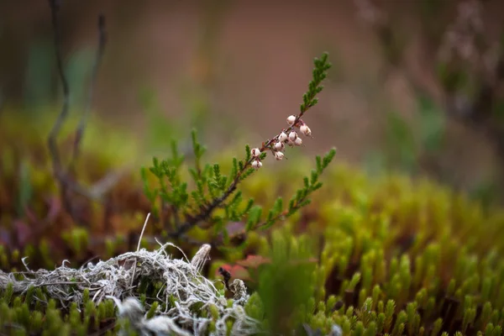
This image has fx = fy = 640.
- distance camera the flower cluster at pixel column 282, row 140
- That's 0.251 meters.
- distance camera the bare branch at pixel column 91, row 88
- That's 0.362 meters.
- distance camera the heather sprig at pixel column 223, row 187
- That's 0.265 meters.
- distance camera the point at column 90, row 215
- That's 0.371 meters.
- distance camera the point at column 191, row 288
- That's 0.252 meters.
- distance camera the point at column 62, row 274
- That's 0.255 meters.
